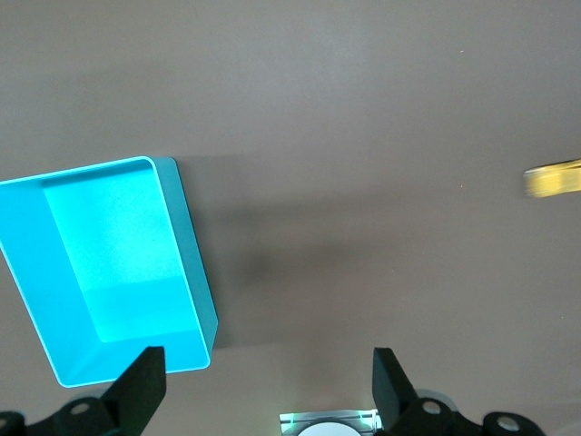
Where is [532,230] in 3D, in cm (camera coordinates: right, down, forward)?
(38.4, 1.3, 56.0)

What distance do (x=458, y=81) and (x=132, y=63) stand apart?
0.462 metres

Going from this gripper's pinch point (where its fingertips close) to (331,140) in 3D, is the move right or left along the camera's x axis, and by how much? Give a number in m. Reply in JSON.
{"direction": "right", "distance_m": 0.067}

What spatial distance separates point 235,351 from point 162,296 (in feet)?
0.538

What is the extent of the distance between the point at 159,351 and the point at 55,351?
1.672 ft

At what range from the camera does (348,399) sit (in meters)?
0.669

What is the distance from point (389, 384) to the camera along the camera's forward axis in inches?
4.77

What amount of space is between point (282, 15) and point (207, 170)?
0.241 m

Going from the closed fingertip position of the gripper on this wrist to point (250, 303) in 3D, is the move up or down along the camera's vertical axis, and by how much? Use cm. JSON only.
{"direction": "down", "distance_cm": 7.9}

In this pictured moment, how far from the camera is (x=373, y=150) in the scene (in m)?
0.526

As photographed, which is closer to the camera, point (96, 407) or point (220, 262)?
point (96, 407)

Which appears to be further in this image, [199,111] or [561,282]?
[561,282]

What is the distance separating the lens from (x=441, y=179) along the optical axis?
0.538 m

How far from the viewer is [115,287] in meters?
0.596

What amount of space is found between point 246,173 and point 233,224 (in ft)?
0.284

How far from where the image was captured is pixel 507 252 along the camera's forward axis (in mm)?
572

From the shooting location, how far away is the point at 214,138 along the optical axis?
1.719 ft

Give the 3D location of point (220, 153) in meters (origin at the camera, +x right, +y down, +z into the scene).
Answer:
(-0.110, -0.102, 0.531)

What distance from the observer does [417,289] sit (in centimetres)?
59.5

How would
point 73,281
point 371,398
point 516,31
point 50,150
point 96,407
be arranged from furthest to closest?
point 371,398 → point 73,281 → point 50,150 → point 516,31 → point 96,407

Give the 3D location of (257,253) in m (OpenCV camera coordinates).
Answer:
(-0.059, 0.052, 0.580)

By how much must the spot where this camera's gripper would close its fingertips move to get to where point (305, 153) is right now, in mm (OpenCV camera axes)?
(29, -166, 364)

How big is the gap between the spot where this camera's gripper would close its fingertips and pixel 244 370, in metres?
0.537

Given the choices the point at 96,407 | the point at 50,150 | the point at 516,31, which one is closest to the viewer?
the point at 96,407

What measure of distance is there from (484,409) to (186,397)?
57.5 centimetres

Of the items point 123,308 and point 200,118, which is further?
point 123,308

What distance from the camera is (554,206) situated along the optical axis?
21.58 inches
